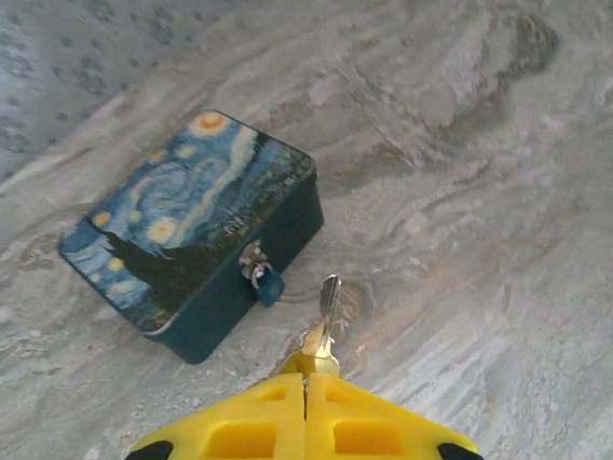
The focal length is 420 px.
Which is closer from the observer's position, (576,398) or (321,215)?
(576,398)

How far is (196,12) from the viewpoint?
57.9 centimetres

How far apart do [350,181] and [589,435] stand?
10.10 inches

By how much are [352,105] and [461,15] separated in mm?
192

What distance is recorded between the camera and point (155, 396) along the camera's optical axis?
311 mm

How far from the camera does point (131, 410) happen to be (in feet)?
1.01

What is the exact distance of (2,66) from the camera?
43.8cm

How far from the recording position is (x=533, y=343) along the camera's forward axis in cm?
29.5

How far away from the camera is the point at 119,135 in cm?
48.8

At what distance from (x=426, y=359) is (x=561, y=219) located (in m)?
0.16

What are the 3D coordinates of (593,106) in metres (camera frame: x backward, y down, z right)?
(-0.406, -0.116, 0.269)

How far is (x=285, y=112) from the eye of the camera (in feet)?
1.52

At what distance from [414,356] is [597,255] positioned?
0.16m

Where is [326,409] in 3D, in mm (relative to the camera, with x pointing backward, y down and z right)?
(-73, 31, 3)

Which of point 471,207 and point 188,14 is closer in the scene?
point 471,207

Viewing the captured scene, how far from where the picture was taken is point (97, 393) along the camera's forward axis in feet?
1.05

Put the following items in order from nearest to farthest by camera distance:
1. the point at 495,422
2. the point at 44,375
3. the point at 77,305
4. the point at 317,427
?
the point at 317,427
the point at 495,422
the point at 44,375
the point at 77,305

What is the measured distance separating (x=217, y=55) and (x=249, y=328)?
376 millimetres

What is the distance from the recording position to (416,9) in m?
0.53

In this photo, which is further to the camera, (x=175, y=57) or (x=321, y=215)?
(x=175, y=57)

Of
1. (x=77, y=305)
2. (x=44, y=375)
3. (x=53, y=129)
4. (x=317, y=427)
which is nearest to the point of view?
(x=317, y=427)

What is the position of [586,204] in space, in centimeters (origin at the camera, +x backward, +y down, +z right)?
(-35.0, -2.0, 22.7)
